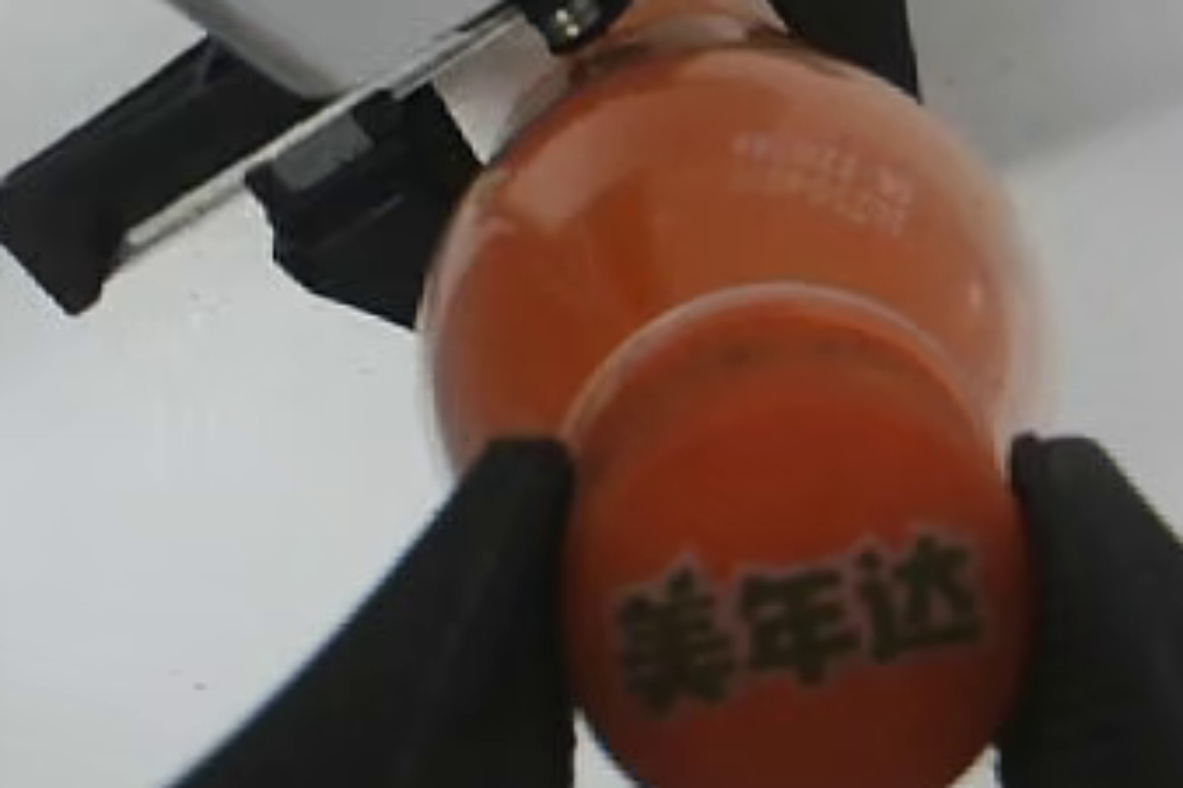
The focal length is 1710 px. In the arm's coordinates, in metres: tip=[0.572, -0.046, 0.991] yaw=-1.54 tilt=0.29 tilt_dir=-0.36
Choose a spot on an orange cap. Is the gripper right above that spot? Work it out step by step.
Orange cap: pixel (796, 642)
Going straight down, the gripper lands at: (797, 567)
Offset right in the image: about -0.003 m
Offset up in the image: about 0.004 m
Image right, in the arm's axes = (cos(yaw), sin(yaw)) = (cos(-1.54), sin(-1.54)) = (0.031, -1.000)
Image up, in the arm's axes = (-sin(yaw), cos(yaw)) = (1.000, 0.031)
Move = offset right * image right + offset up * image up = -0.003 * (0.031, -1.000) + 0.004 * (1.000, 0.031) = (0.004, 0.003) m
Goal = tip + move = (0.572, -0.046) + (0.004, 0.003) = (0.576, -0.043) m
Length of the move = sqrt(0.004^2 + 0.003^2) = 0.005 m
Lined up (within 0.02 m)? 0.005 < 0.02, so yes
